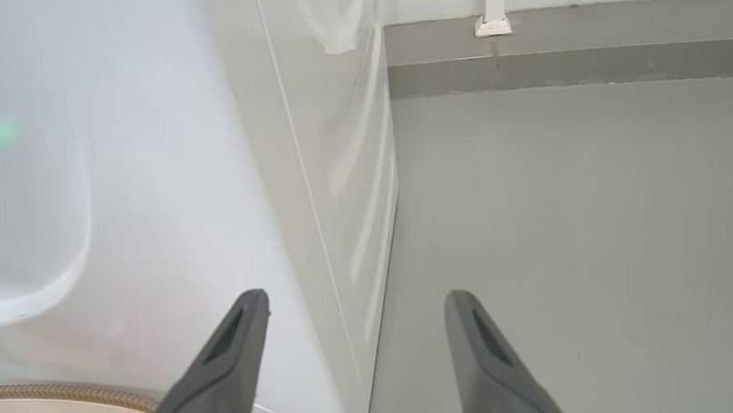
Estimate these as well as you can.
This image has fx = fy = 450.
Where along the depth axis is the surface at column 103, row 339, counting from the camera? Answer: 12.1 inches
Would you say the surface at column 394, row 65 sits under 56 inches away from the camera? Return a boolean. Answer: true
The surface at column 633, row 179 vs the surface at column 138, row 309: how much deeper into the scene is the first? Answer: 16.7 inches
Is the surface at column 326, row 250 nearer to the camera than the surface at column 584, row 337, or the other way round? Answer: the surface at column 326, row 250
what depth is the surface at column 593, row 344 at Answer: 19.1 inches
